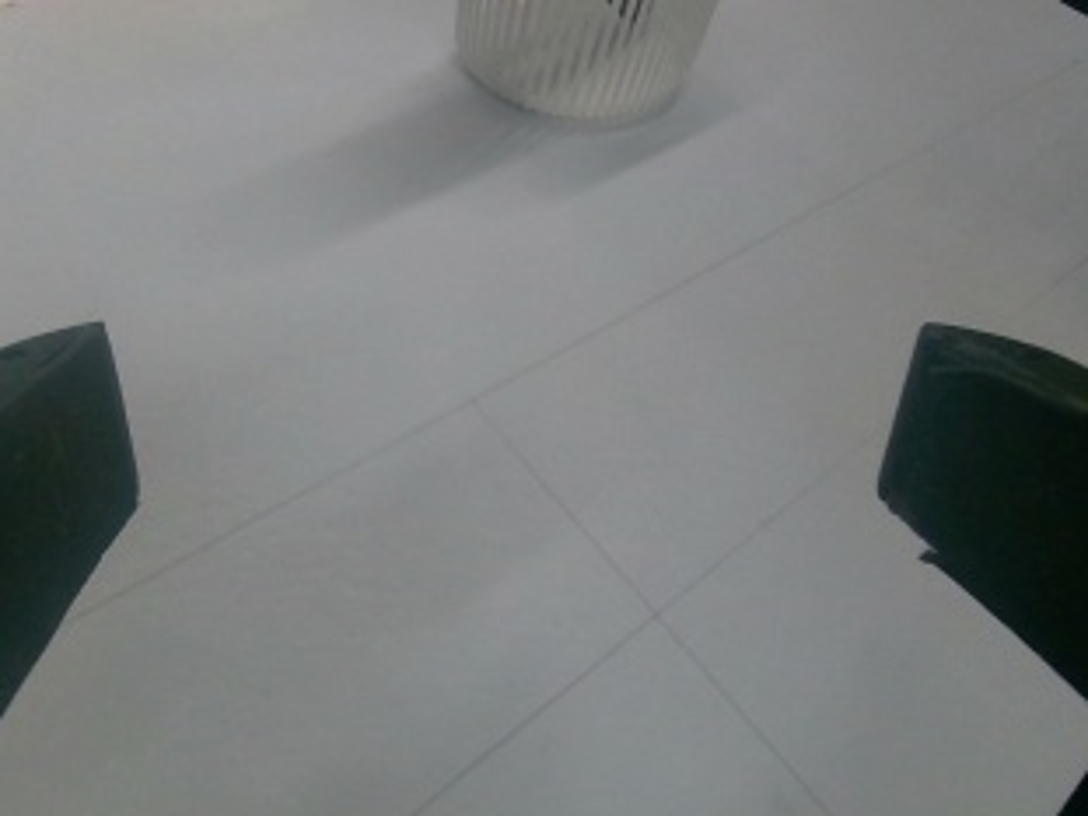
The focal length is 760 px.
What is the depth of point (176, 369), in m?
0.255
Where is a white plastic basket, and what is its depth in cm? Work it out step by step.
Position in the image: (589, 61)
Opposite edges: (460, 59), (694, 59)
Size in pixels = 694 - 460 = 234 px
Physical size ~ 11.1 cm
Depth = focal length * physical size / size in pixels = 760 * 11.1 / 234 = 36.1 cm
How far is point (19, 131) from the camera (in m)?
0.308
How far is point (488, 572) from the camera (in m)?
0.231
